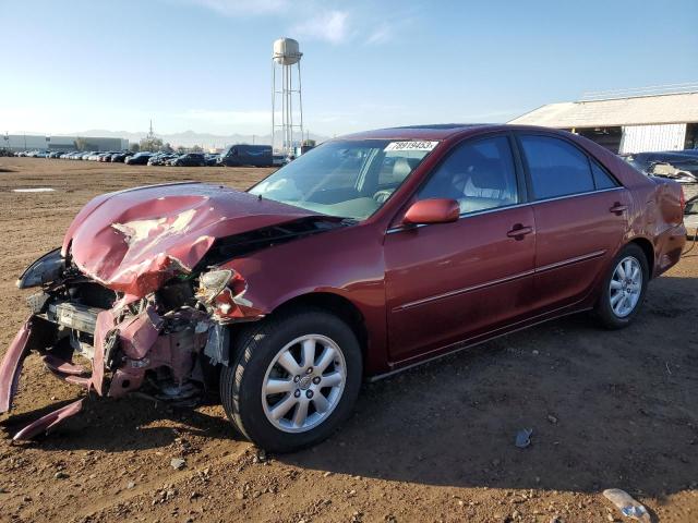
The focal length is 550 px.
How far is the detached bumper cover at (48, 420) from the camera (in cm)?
297.5
